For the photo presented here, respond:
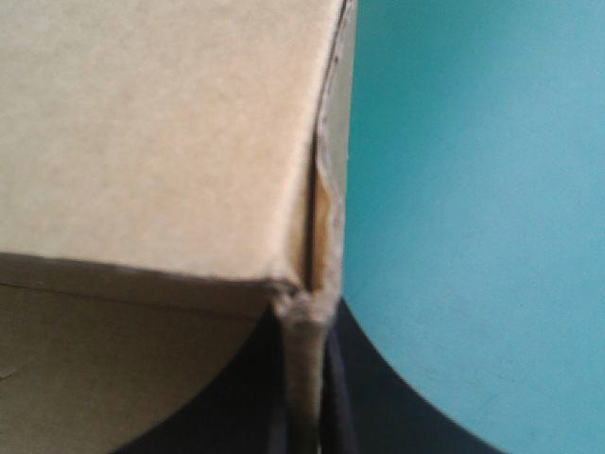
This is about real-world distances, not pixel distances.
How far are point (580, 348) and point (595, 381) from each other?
0.02 meters

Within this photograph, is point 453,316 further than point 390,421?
Yes

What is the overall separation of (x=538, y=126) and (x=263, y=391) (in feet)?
0.94

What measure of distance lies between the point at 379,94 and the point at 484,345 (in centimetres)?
18.3

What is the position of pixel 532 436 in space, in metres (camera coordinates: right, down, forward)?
(0.104, 0.104, 0.212)

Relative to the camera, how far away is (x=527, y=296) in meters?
0.25

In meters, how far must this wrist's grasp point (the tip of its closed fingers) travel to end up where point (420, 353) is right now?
0.14

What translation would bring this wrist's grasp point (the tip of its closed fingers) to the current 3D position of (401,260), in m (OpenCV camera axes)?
(0.055, -0.001, 0.142)

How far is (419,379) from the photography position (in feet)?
0.76

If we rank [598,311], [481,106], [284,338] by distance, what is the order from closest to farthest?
[284,338] → [598,311] → [481,106]

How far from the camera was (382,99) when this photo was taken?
33.1cm

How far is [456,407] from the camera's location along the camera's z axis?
222 millimetres

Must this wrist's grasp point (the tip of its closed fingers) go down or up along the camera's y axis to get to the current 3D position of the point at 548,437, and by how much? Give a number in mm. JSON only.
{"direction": "down", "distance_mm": 72}

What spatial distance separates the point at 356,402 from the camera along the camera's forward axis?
73 millimetres

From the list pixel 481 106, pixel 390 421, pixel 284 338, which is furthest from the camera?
pixel 481 106

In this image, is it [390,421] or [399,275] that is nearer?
[390,421]

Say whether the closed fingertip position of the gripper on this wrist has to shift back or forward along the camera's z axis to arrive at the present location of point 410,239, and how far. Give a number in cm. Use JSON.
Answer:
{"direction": "forward", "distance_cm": 14.8}

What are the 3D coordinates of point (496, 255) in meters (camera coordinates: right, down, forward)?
(0.108, 0.028, 0.259)

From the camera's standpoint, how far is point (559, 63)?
329 mm

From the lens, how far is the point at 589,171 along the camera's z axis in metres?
0.28

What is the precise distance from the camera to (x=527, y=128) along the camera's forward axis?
30.3 cm

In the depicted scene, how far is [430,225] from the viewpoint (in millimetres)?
274

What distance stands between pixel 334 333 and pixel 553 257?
20.5cm

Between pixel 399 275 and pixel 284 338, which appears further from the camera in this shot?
pixel 399 275

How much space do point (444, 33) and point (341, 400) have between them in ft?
1.13

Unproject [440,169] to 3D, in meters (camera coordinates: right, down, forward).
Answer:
(0.087, -0.022, 0.294)
